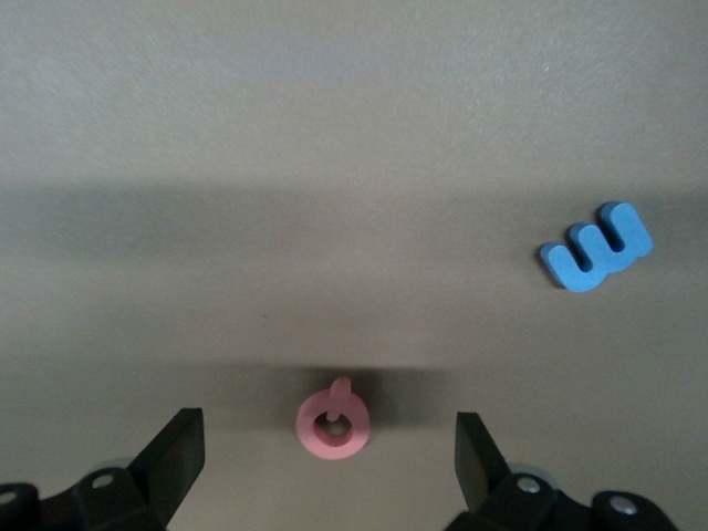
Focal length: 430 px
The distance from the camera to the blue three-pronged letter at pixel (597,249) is 0.166 metres.
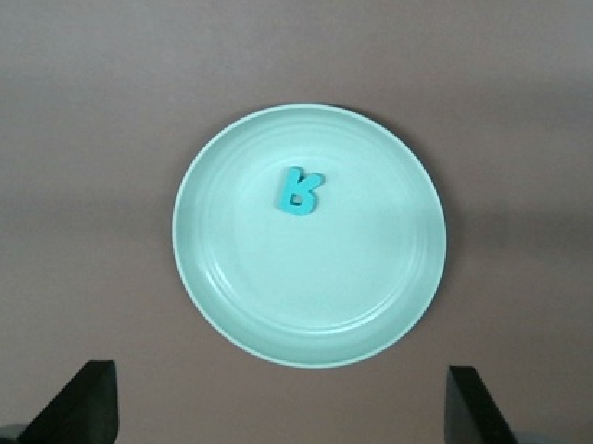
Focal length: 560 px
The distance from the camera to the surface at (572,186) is 0.393 metres.
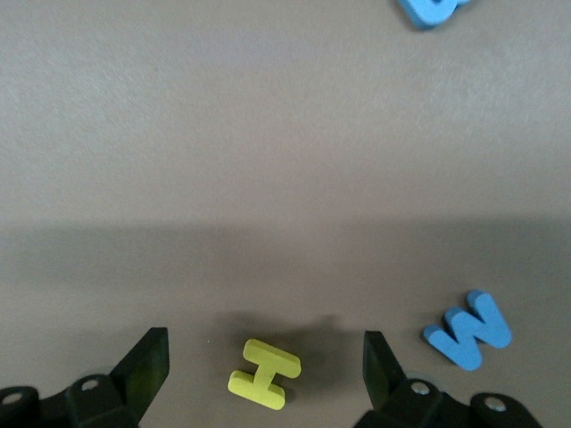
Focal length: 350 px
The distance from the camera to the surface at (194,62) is 0.164 metres.
